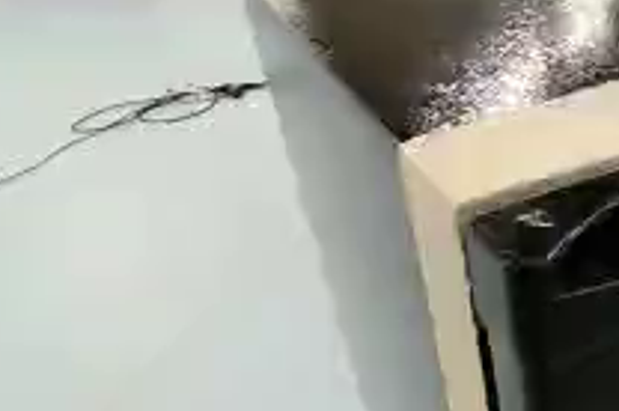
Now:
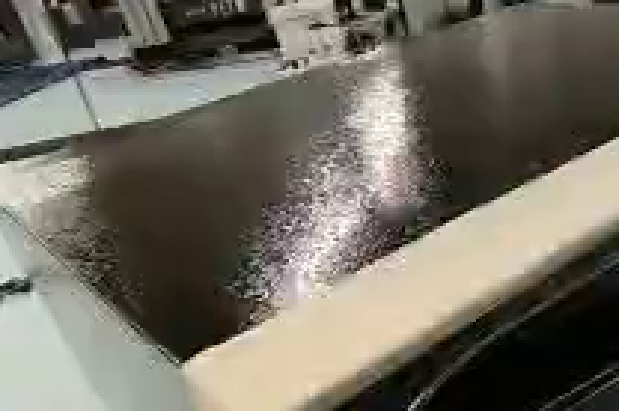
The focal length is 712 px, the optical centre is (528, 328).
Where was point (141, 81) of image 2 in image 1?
out of view
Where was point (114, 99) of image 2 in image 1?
out of view
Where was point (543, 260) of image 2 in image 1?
out of view
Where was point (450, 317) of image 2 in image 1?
out of view
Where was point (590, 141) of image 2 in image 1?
out of view
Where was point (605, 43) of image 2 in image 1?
out of view
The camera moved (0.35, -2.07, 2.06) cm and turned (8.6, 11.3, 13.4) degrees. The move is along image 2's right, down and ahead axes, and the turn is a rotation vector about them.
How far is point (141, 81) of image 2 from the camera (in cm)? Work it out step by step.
Match in image 1: out of view, so can't triangulate
Depth ≈ 517.1 cm
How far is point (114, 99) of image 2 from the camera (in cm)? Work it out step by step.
Match in image 1: out of view, so can't triangulate
Depth ≈ 478.7 cm
